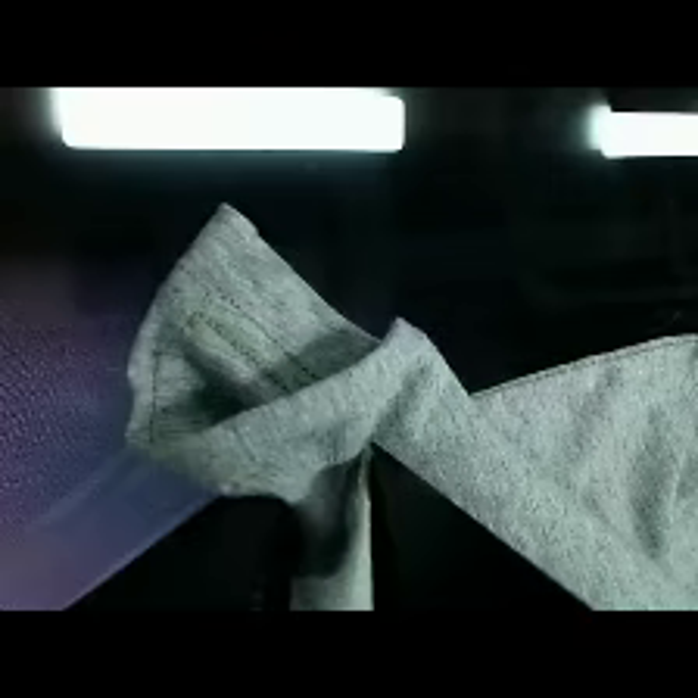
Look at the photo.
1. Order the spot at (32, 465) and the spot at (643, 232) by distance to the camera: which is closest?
The spot at (32, 465).
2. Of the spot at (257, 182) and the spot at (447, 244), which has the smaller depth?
The spot at (257, 182).
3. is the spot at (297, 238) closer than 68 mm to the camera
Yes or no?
No.
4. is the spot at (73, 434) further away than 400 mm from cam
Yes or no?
No.
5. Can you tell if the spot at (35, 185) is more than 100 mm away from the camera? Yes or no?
Yes.
